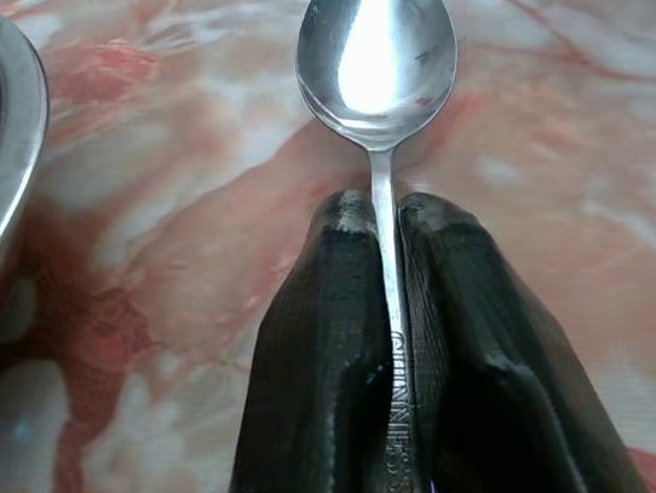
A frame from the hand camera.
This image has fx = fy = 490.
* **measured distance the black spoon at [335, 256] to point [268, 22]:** not visible
* **camera range to the spoon at [379, 57]:** 121 mm
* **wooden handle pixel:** not found
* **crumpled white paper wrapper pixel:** not found
